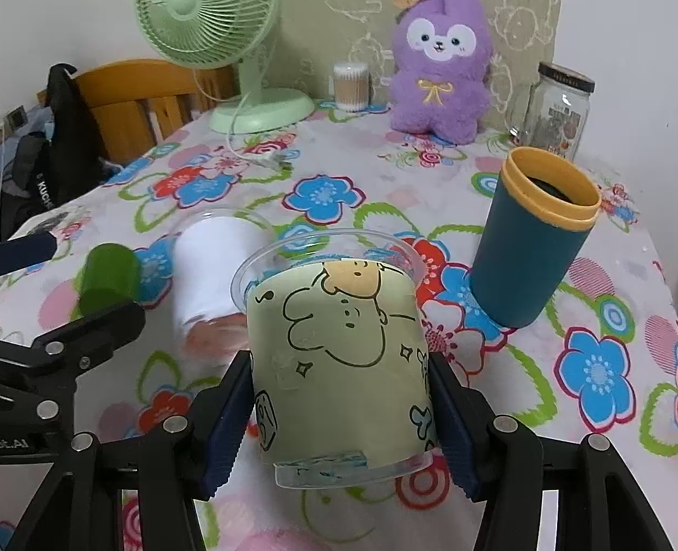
Tell me the distance from the viewpoint to the spot at <573, 125>. I need it in inches.
=> 11.3 inches.
Need depth of the pale green cartoon sleeve at <336, 364> from the camera. I need it in inches.
=> 3.4 inches.
The spot at <573, 125> to the spot at <291, 64>, how far, in inches?
=> 18.4 inches.
Is the spot at <358, 351> nearer the camera than the spot at <207, 40> is? Reply YES or NO.
=> YES.
